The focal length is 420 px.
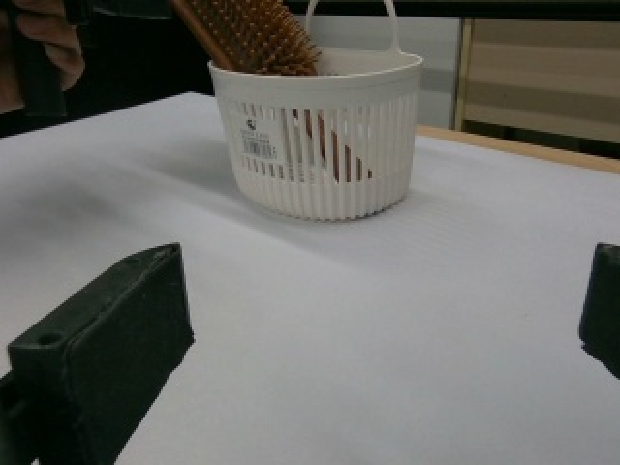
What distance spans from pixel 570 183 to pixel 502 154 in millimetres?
78

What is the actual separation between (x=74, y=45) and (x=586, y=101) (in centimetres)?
134.6

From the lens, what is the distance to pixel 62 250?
0.30 metres

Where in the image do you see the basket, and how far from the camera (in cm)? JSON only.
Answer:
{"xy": [324, 146], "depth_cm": 27.9}

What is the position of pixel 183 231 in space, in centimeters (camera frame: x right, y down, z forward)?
(-9.0, -0.1, 31.1)

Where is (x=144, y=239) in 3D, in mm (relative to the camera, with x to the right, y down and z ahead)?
(-115, 5, 304)

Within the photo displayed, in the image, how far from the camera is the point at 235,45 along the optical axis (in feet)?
1.01

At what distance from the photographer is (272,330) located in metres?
0.22

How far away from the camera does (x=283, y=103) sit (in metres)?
0.26

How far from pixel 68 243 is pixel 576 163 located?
0.47m

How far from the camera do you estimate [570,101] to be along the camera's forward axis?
1.22 m

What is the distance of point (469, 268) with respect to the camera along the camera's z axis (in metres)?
0.25

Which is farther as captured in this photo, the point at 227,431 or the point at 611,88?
the point at 611,88

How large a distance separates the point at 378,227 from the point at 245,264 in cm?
9.6

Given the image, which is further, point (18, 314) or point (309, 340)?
point (18, 314)

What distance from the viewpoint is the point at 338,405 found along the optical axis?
0.575 feet

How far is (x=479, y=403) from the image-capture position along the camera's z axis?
168 millimetres

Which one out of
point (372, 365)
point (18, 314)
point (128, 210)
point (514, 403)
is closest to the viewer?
point (514, 403)
